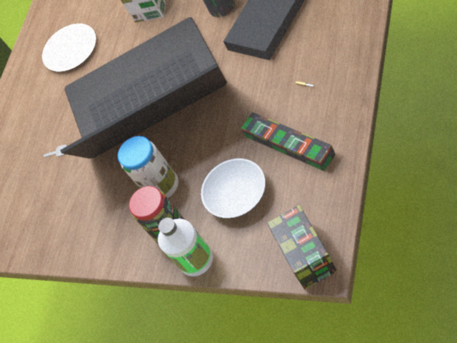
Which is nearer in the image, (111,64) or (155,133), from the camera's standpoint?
(155,133)

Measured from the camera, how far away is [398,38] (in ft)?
8.347

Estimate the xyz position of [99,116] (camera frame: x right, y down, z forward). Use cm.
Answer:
(-28.8, -12.2, 179.5)

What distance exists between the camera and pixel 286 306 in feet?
7.233

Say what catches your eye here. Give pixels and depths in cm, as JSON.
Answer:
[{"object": "plate", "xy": [68, 47], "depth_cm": 195.9}]

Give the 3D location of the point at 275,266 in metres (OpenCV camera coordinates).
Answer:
(0.086, 0.174, 1.476)

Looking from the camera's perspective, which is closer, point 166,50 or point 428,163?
point 166,50

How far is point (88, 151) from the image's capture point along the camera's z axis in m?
1.659

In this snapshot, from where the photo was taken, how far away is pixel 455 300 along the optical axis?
2060 mm

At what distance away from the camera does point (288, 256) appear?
1.393 m

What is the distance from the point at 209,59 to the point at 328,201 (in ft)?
1.528

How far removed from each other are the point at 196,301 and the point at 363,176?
941mm

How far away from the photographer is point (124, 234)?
1624 millimetres

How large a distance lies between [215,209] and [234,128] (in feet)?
0.651

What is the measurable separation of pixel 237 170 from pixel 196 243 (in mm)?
208

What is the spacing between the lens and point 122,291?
2.404 meters

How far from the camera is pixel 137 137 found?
5.110ft

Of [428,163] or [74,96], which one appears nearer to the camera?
[74,96]
